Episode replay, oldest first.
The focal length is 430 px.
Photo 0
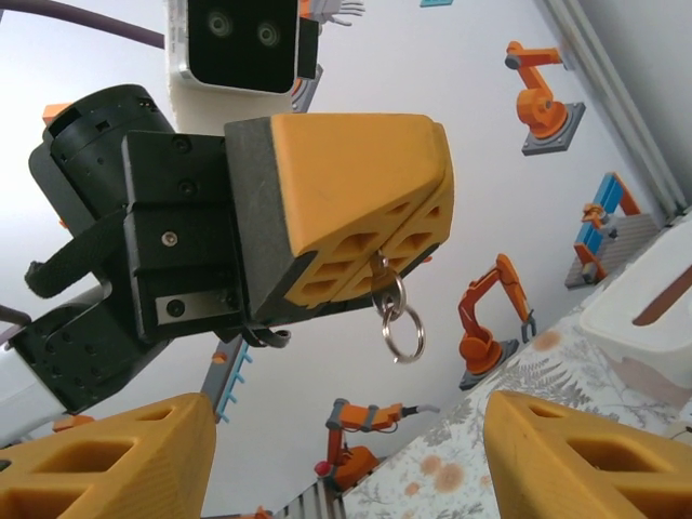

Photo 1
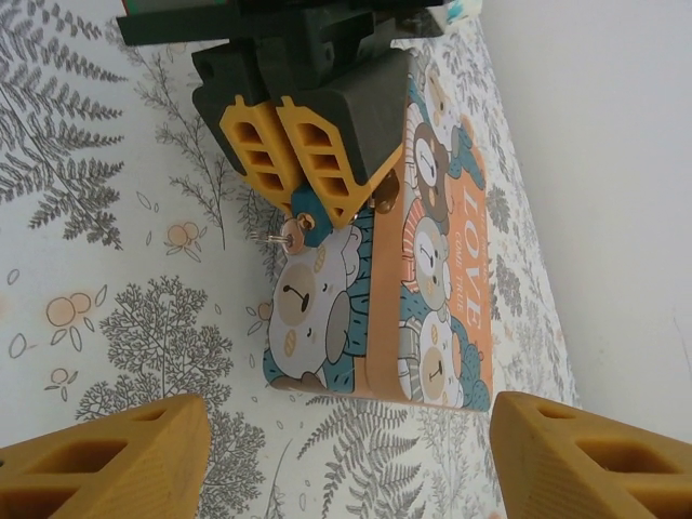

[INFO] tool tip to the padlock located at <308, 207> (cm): 9.0
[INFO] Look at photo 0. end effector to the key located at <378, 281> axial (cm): 3.6
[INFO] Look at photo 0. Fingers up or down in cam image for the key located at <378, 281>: up
